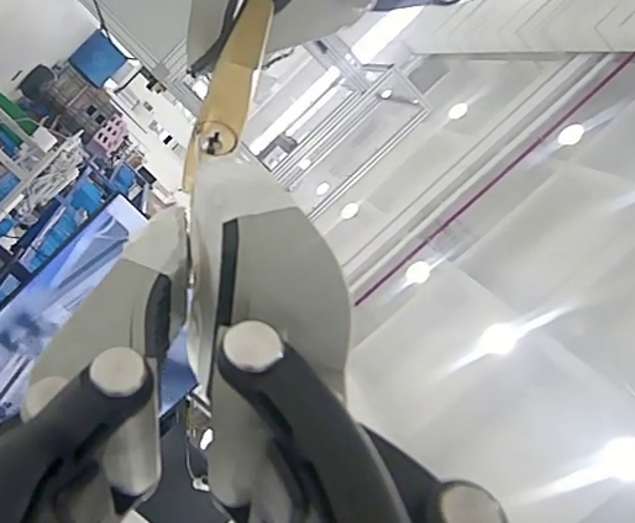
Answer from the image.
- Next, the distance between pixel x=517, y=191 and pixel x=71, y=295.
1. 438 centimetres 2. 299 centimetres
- 1
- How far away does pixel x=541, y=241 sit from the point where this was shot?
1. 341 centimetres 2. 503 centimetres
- 2
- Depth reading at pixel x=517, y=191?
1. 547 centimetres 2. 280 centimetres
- 1
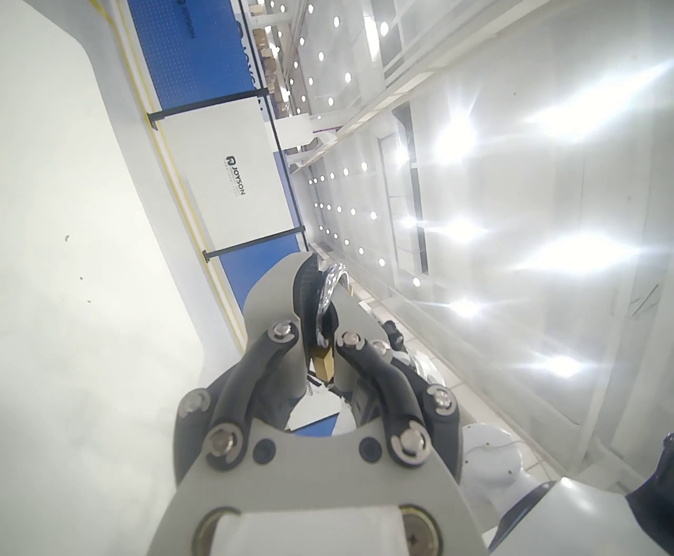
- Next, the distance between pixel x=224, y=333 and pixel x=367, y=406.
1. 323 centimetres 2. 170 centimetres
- 1
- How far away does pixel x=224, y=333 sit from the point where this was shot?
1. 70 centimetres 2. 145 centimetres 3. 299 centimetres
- 3
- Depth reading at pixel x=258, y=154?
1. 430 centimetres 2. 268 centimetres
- 2
